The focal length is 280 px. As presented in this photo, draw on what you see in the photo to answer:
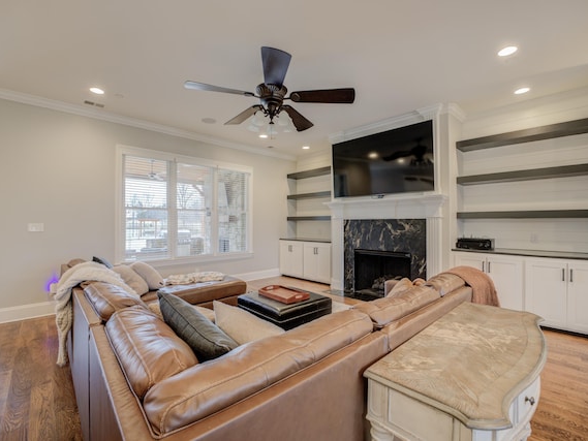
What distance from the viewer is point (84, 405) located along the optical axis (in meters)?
1.49

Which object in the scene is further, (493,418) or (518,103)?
(518,103)

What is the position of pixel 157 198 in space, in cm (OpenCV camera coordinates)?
(-226, -36, 470)

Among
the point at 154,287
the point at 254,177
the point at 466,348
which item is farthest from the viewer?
the point at 254,177

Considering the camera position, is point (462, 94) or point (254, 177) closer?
point (462, 94)

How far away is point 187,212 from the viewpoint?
16.6 ft

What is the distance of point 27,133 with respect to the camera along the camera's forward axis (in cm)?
362

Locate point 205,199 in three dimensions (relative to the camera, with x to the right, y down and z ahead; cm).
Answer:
(-167, -39, 531)

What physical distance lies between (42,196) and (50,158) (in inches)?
20.3

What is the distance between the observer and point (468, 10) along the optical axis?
2.17m

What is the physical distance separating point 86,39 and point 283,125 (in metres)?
1.89

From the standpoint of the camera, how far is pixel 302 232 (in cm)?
669

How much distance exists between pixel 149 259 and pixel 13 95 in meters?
2.67

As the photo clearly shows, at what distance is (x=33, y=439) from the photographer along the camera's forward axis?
5.50 feet

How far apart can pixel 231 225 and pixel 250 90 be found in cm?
293

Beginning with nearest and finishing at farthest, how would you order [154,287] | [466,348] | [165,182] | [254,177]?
[466,348]
[154,287]
[165,182]
[254,177]

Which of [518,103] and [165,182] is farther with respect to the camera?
[165,182]

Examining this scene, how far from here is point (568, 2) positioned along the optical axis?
6.85ft

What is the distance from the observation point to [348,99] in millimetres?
2667

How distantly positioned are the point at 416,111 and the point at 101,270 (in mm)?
4214

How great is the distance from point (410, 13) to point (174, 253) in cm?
454

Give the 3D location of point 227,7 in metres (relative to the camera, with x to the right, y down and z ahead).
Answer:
(-0.50, -1.62, 2.16)

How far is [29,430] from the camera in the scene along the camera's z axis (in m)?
1.75
